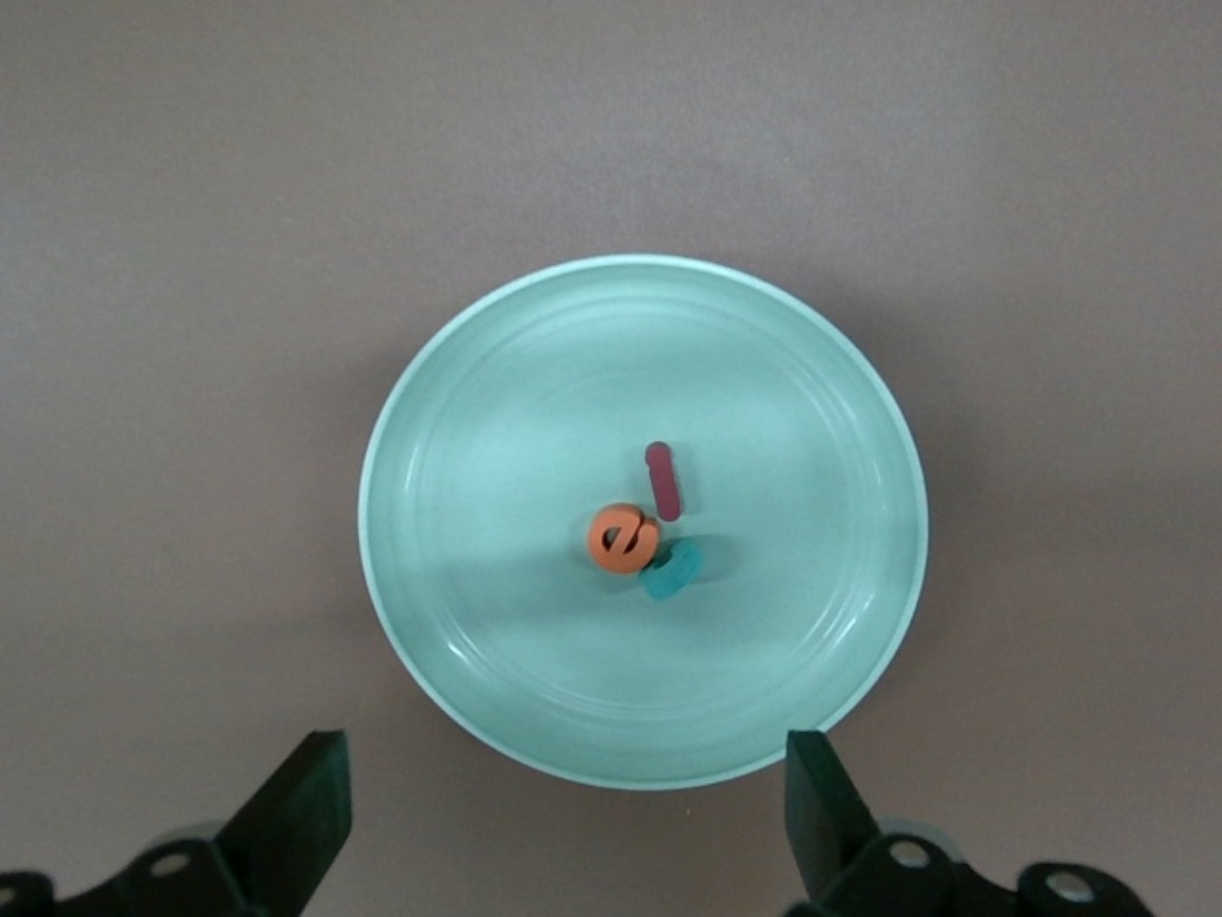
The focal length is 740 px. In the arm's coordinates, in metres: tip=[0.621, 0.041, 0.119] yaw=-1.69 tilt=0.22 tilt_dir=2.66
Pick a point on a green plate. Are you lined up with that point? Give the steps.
Green plate: pixel (442, 423)
Spot straight below the gripper: (612, 547)
Offset right in the image ≈ -0.060 m
Offset up in the image ≈ 0.046 m
Image right, in the arm's axes = (cos(yaw), sin(yaw)) = (cos(-1.69), sin(-1.69)) = (-0.119, -0.993)
Image up, in the arm's axes = (-sin(yaw), cos(yaw)) = (0.993, -0.119)
Move = offset right × image right + offset up × image up = -0.060 × (-0.119, -0.993) + 0.046 × (0.993, -0.119) = (0.053, 0.054) m
Target = tip + move = (0.621, 0.041) + (0.053, 0.054) = (0.674, 0.095) m
Length of the move = √(0.053² + 0.054²) = 0.076 m
Lined up (within 0.02 m)? 0.076 ≥ 0.02, so no
